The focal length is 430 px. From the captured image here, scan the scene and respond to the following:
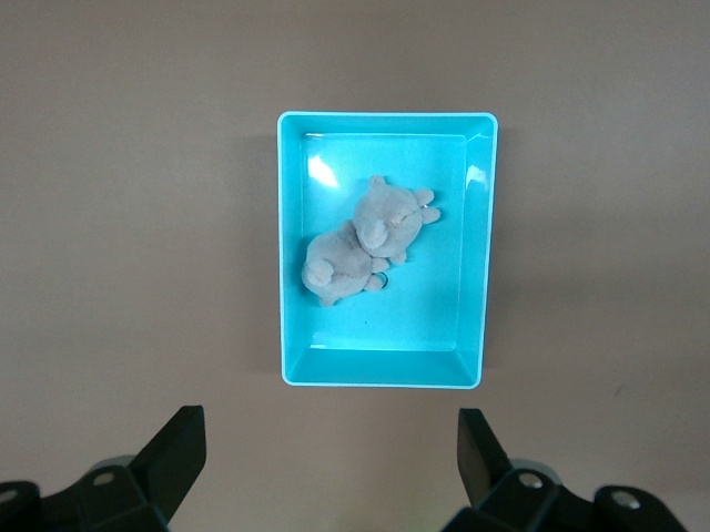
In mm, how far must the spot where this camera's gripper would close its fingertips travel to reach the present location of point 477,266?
399

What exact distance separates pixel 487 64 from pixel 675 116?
255 millimetres

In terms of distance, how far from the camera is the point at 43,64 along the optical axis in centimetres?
56.1

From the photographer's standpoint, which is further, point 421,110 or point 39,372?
point 39,372

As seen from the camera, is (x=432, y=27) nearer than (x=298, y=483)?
Yes

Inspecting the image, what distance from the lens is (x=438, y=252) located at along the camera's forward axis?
1.954 feet

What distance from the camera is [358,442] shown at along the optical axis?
2.128ft

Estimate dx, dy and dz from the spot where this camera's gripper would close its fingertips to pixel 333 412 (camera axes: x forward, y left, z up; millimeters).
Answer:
(477, 27, -150)

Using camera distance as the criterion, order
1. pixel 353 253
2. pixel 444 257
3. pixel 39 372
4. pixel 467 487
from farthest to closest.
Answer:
1. pixel 39 372
2. pixel 444 257
3. pixel 353 253
4. pixel 467 487

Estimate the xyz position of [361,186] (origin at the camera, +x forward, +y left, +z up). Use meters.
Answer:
(0.582, -0.003, 0.113)

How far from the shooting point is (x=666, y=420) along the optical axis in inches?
24.88

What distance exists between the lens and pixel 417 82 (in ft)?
1.823

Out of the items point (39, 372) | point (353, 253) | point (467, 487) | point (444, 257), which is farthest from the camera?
point (39, 372)

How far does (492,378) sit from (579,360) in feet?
0.421

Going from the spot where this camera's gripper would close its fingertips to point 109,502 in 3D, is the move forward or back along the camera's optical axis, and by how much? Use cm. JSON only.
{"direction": "back", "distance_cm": 6.6}

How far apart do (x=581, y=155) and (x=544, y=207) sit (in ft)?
0.270

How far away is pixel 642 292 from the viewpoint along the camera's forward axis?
1.961 ft

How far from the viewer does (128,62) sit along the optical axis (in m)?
0.558

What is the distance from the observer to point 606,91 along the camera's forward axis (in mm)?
552

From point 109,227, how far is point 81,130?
0.134m

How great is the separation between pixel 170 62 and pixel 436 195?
39.2 centimetres

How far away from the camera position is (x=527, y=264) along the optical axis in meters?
0.595

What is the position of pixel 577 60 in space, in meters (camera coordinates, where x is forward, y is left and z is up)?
(0.546, -0.281, 0.270)

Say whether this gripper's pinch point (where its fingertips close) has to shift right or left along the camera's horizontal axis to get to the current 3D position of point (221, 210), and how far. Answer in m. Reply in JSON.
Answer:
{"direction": "left", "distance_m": 0.179}

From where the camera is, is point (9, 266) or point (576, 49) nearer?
point (576, 49)

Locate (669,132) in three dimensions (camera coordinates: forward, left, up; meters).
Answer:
(0.559, -0.408, 0.182)

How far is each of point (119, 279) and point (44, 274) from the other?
108 mm
